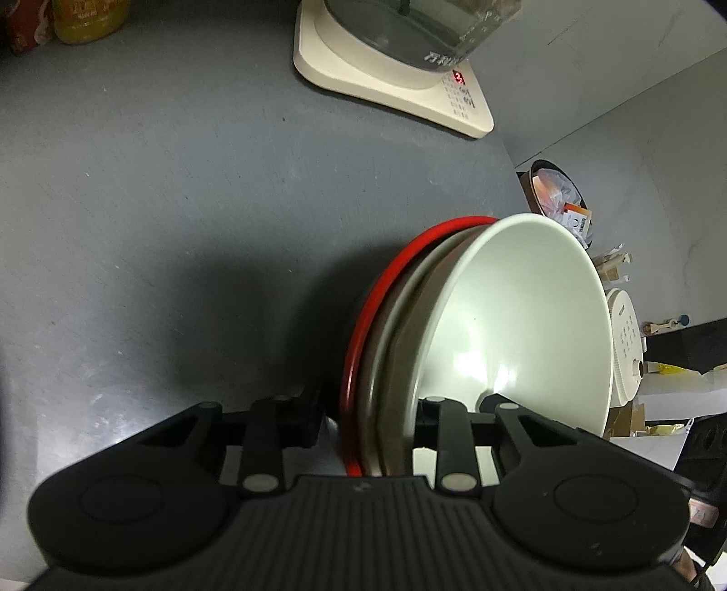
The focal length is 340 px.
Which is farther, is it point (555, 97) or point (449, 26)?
point (555, 97)

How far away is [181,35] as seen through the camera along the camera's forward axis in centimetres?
19.9

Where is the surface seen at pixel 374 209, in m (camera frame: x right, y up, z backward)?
(0.011, 0.067, -0.244)

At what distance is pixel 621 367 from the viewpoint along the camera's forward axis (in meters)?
0.404

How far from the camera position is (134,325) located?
6.06 inches

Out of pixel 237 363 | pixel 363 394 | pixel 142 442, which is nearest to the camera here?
pixel 142 442

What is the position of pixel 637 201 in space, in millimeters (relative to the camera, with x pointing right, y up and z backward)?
(677, 240, -590)

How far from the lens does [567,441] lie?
71 millimetres

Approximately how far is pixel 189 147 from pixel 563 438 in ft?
0.814

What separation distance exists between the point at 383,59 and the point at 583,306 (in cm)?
24.3

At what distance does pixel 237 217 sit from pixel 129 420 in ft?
0.446

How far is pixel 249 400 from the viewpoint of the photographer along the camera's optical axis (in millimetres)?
175

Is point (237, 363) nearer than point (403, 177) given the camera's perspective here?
Yes

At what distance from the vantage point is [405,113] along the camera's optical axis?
289 mm

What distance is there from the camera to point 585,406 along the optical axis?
0.546ft

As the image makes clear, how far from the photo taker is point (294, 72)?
242mm

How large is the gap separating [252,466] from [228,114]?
0.235 meters

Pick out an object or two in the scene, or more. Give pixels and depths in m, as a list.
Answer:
- red-rimmed plate (391, 282): 0.127 m
- pale green bowl (523, 328): 0.195 m
- dark grey countertop (159, 205): 0.173 m
